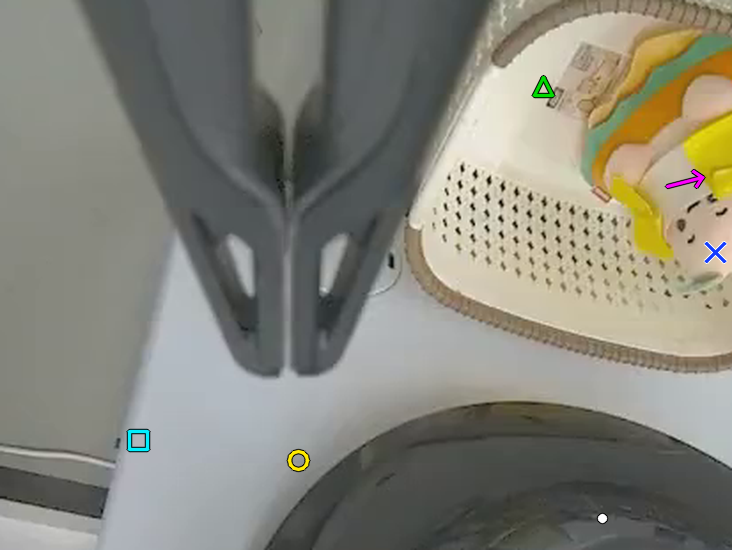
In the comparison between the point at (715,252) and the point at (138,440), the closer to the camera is the point at (138,440).
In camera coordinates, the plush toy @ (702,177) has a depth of 56.9 centimetres.
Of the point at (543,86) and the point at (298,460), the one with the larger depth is the point at (543,86).
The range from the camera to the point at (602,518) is 50.4 centimetres.
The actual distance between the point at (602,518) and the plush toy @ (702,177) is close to 22.3 centimetres.
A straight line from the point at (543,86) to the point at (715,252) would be 18.0 centimetres long.
